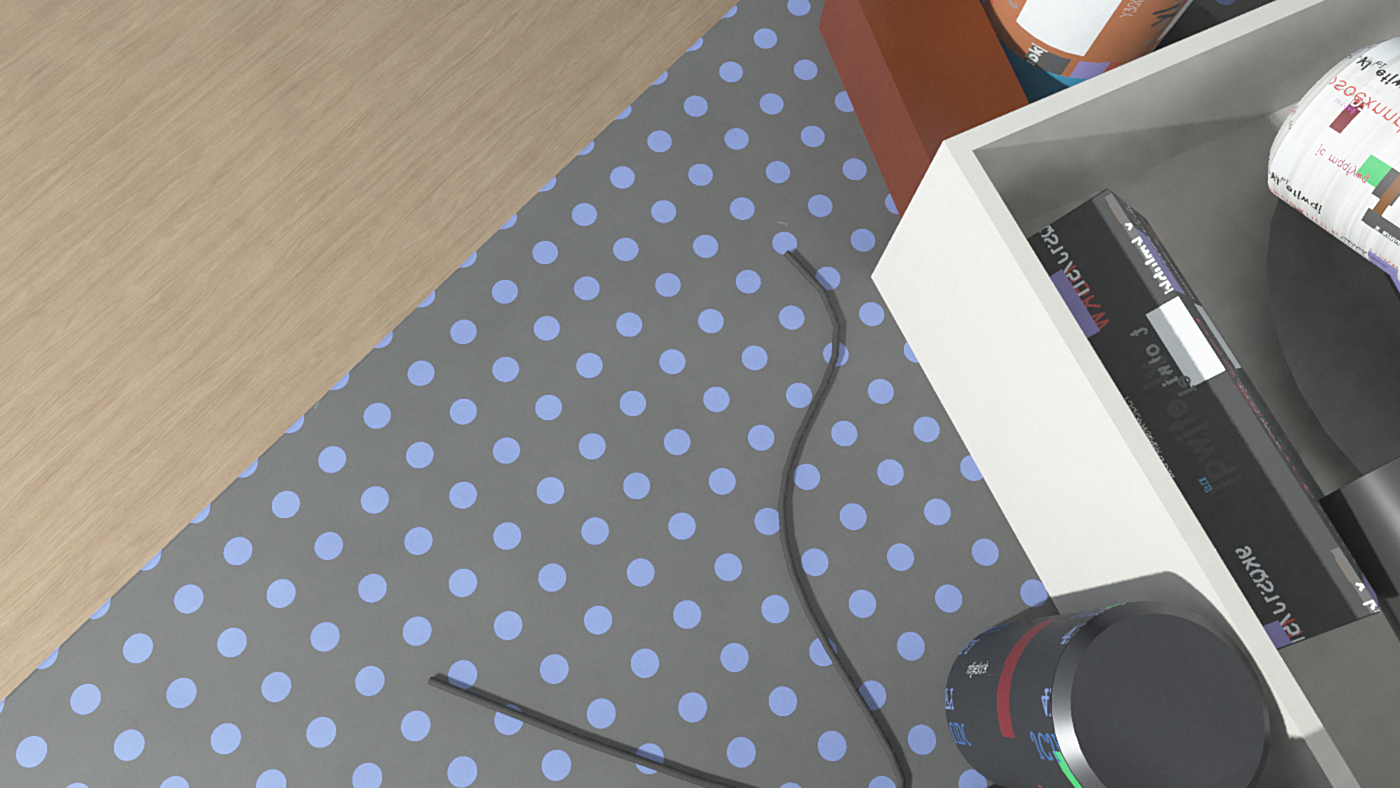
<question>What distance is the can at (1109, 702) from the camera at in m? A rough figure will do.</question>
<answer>About 0.29 m.</answer>
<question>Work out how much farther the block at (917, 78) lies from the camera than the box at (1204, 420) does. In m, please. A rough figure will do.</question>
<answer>About 0.08 m.</answer>
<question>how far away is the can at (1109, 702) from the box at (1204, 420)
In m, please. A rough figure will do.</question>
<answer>About 0.12 m.</answer>
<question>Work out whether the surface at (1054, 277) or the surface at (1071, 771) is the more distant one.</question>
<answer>The surface at (1054, 277).</answer>
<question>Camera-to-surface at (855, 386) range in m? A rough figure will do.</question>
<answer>About 0.45 m.</answer>
